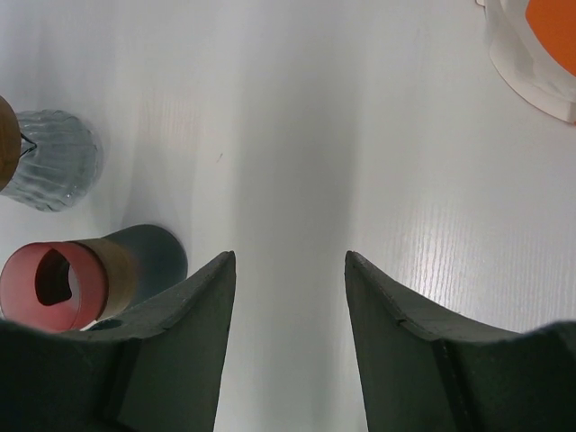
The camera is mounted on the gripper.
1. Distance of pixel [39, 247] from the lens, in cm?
25.6 centimeters
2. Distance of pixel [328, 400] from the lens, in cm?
33.2 centimeters
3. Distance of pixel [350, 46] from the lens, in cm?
32.3 centimeters
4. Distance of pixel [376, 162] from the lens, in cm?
31.9 centimeters
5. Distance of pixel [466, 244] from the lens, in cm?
30.3 centimeters
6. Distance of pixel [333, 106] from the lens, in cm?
32.7 centimeters
